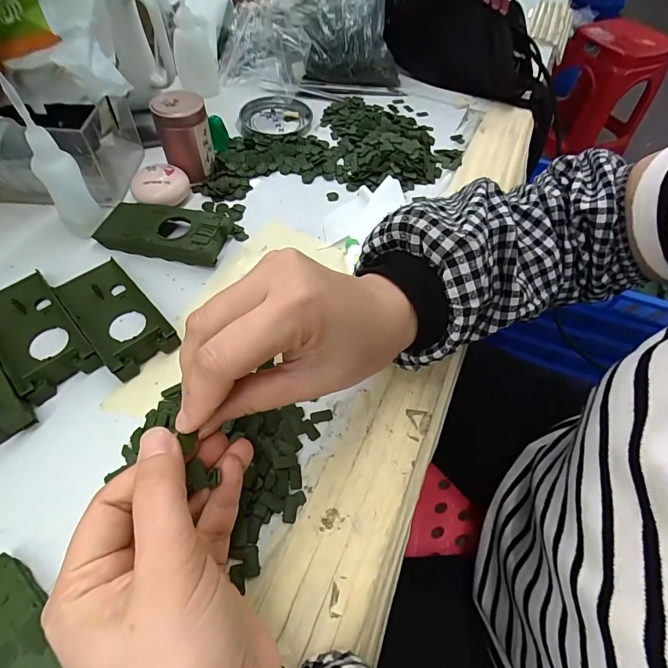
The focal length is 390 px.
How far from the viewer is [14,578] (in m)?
0.187

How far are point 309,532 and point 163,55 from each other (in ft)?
1.553

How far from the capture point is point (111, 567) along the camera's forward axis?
0.494 ft

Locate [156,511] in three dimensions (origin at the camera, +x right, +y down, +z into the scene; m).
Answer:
(-0.065, 0.065, 0.142)

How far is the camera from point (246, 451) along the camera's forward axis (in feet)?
0.617

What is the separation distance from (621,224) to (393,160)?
0.674 ft

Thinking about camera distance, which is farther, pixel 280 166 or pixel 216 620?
pixel 280 166

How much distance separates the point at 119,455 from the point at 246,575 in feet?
0.335

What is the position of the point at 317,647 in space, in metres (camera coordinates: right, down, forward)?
(-0.008, 0.148, 0.184)

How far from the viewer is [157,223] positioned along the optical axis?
1.045 ft

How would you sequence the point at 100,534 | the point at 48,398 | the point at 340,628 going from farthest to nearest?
1. the point at 48,398
2. the point at 340,628
3. the point at 100,534

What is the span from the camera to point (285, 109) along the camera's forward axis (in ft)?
1.477

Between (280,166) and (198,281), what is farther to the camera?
(280,166)

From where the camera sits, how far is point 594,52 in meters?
1.539

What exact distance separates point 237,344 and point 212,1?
1.789 feet

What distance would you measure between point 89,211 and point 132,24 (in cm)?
21.3

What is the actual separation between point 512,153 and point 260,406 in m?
0.395

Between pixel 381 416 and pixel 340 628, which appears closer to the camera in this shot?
pixel 340 628

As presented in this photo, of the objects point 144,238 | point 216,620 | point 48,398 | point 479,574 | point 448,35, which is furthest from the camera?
point 448,35

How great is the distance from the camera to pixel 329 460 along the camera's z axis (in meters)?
0.237

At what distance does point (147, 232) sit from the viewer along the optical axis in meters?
0.308

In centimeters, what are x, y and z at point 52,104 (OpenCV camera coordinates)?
(-24.6, -20.0, 33.9)

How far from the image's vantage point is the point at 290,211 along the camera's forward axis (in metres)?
0.356
